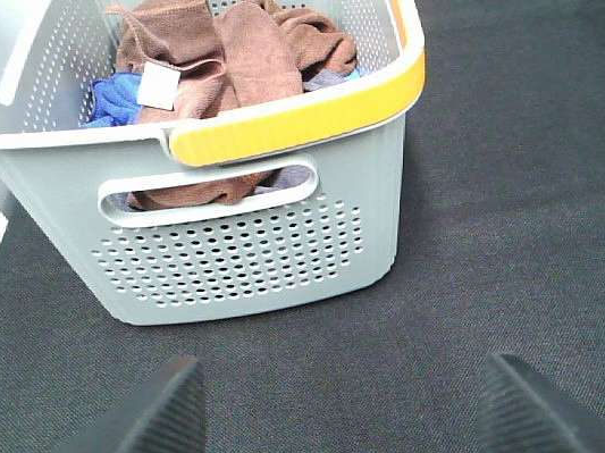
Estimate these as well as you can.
**Question:** Quick check: fingertips to the blue cloth @ (118, 108), along the approach axis, how far? (in mm) Return JSON.
**Answer:** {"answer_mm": 390}

**Question:** How far must the jaws travel forward to reach the level of the small white tag? (in mm) Return JSON.
**Answer:** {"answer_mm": 354}

**Question:** Is the gripper to the left of the blue cloth @ (118, 108) in the image? Return JSON.
**Answer:** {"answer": false}

**Question:** how far should the hand go to the side and up or down to be in front of the small white tag
(in mm) Return JSON. Count right and up as positive.
**Answer:** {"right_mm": -136, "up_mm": 36}

**Question:** In the end effector's frame, what's the up/down move from the current aim to the blue cloth @ (118, 108)? (in mm) Return JSON. Positive means up.
**Answer:** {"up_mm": 13}

